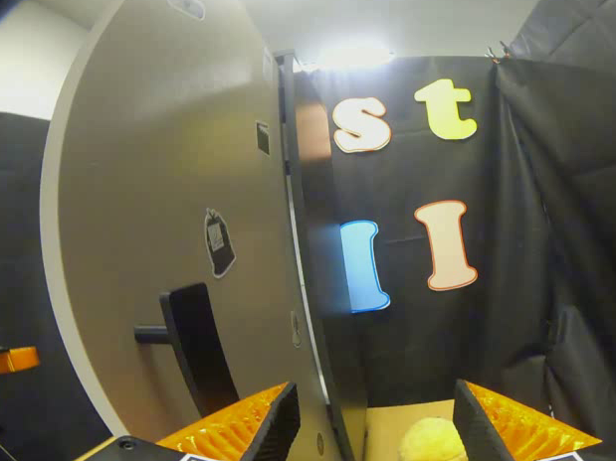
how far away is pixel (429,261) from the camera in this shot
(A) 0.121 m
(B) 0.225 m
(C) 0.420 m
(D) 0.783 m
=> D
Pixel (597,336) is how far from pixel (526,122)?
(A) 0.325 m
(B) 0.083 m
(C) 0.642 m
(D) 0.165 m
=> C
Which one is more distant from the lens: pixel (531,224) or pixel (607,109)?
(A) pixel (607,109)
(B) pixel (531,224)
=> B
